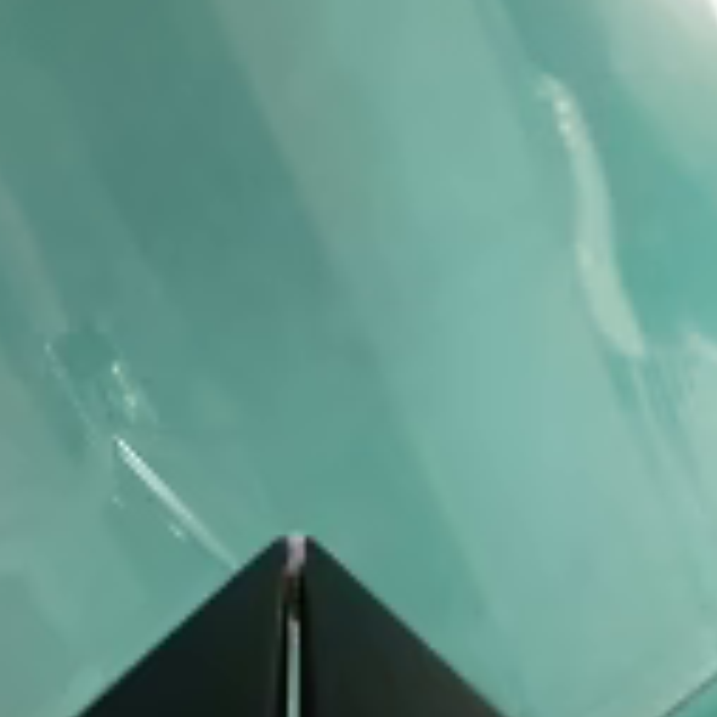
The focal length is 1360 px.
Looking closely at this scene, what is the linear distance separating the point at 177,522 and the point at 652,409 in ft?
0.483

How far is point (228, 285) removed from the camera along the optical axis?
0.335 metres

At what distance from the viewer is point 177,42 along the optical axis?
0.313m

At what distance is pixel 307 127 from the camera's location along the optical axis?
333 millimetres

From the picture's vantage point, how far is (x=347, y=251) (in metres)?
0.347

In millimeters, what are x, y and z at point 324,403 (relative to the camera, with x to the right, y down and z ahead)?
(-9, 12, 356)

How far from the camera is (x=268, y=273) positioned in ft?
1.113

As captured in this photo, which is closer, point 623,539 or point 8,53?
point 8,53

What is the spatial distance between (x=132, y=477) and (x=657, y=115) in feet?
0.567

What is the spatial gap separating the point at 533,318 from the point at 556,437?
0.124ft

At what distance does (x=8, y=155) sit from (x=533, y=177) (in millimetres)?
140

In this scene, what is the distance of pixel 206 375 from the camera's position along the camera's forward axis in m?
0.339

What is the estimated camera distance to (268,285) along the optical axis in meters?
0.340

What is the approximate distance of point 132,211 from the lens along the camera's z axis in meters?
0.320

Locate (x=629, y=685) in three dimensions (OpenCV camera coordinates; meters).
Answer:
(0.085, 0.103, 0.432)

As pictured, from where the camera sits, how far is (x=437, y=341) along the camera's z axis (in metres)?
0.366

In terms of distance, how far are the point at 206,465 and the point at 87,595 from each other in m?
0.044

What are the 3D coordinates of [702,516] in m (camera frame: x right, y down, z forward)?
(0.106, 0.049, 0.426)

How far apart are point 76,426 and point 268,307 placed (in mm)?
56
